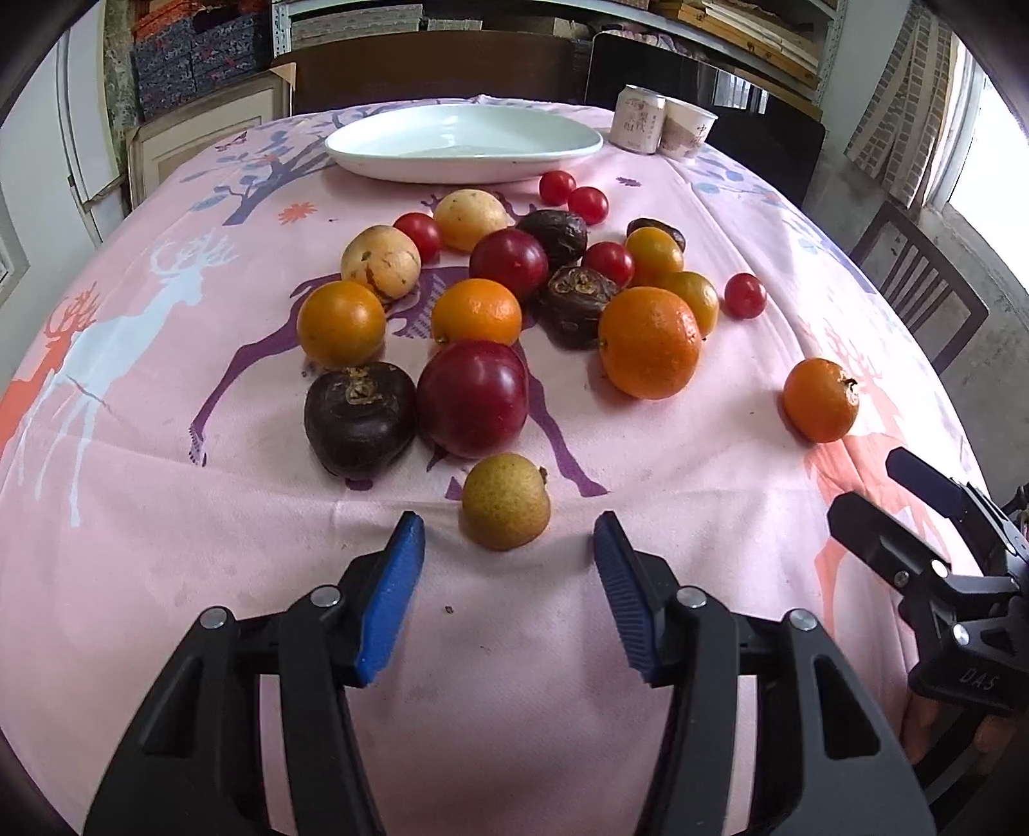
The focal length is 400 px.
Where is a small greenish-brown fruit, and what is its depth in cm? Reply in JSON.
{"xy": [505, 503], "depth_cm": 11.1}
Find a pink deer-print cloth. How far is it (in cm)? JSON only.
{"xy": [205, 427], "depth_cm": 13.5}
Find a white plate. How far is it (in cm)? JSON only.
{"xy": [430, 143], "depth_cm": 32.3}
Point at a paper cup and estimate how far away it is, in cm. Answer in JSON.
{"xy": [687, 123], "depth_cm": 35.2}
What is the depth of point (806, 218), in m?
0.353
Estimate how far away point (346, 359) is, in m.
0.146
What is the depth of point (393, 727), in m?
0.088
